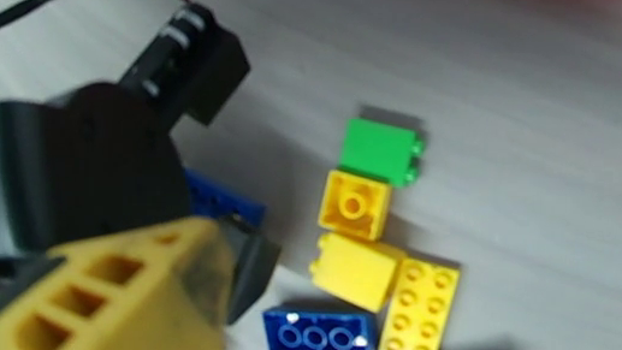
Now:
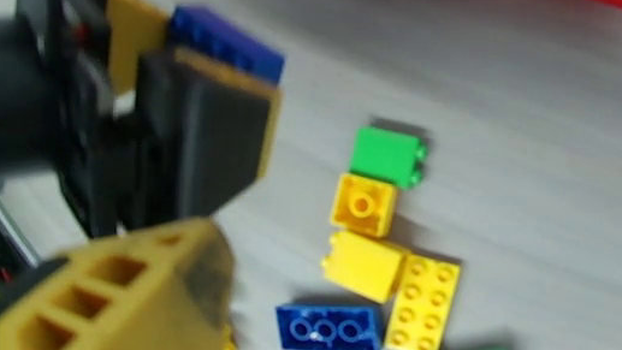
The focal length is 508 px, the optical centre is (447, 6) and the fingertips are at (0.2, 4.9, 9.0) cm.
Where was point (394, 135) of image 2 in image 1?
[387, 128]
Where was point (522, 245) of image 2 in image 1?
[525, 248]
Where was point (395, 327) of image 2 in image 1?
[389, 335]
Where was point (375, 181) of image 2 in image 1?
[367, 179]
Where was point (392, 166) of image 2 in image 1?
[386, 163]
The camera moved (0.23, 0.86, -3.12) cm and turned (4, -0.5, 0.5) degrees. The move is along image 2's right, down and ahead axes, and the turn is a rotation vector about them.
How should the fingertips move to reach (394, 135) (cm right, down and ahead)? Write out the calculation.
Match in image 1: (387, 128)
Lens distortion: small
With the camera's turn undone = (387, 128) rotated by (-4, 0.5, -0.5) degrees = (392, 167)
Parallax in y = 167 - 135 = 32 px
Pixels from centre = 167 - 6 = 161 px
Depth = (focal length · move down - pixels from centre · move ahead) / parallax = (508 · 0.86 - 161 · (-3.12)) / 32 = (436.88 - (-502.32)) / 32 = 939.2 / 32 = 29.4 cm
Right of the camera ≈ -3.2 cm
Down from the camera ≈ 7.6 cm
Offset = (right, down, depth) - fingertips = (-3.2, 7.6, 29.4) - (0.2, 4.9, 9.0) = (-3.4, 2.7, 20.4) cm
Would the fingertips close on that exact spot? no
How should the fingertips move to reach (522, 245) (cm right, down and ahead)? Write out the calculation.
Match in image 1: (525, 248)
Lens distortion: small
With the camera's turn undone = (525, 248) rotated by (-4, 0.5, -0.5) degrees = (535, 293)
Parallax in y = 293 - 245 = 48 px
Pixels from centre = 293 - 6 = 287 px
Depth = (focal length · move down - pixels from centre · move ahead) / parallax = (508 · 0.86 - 287 · (-3.12)) / 48 = (436.88 - (-895.44)) / 48 = 1332.32 / 48 = 27.8 cm
Right of the camera ≈ 4.5 cm
Down from the camera ≈ 14.5 cm
Offset = (right, down, depth) - fingertips = (4.5, 14.5, 27.8) - (0.2, 4.9, 9.0) = (4.3, 9.6, 18.8) cm
Would the fingertips close on that exact spot? no
